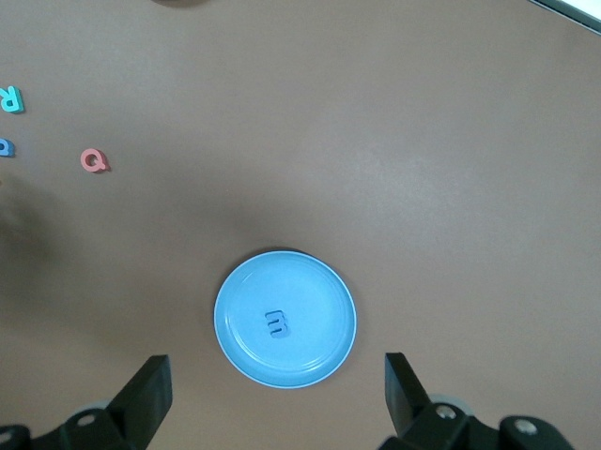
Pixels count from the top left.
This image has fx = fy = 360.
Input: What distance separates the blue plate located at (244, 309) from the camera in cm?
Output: 51.7 cm
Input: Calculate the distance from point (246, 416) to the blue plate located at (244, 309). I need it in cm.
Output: 17.0 cm
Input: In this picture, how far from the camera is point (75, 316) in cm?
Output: 54.8 cm
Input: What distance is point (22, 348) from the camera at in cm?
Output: 56.1 cm
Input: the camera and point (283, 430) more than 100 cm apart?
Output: no
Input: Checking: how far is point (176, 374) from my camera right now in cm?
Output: 54.5 cm
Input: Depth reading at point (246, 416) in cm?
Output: 54.4 cm
